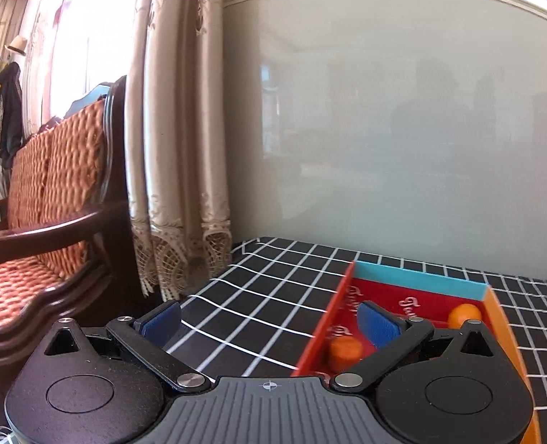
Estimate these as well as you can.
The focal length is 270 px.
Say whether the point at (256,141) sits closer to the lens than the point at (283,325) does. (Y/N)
N
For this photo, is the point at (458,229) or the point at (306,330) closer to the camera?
the point at (306,330)
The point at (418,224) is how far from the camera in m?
0.440 metres
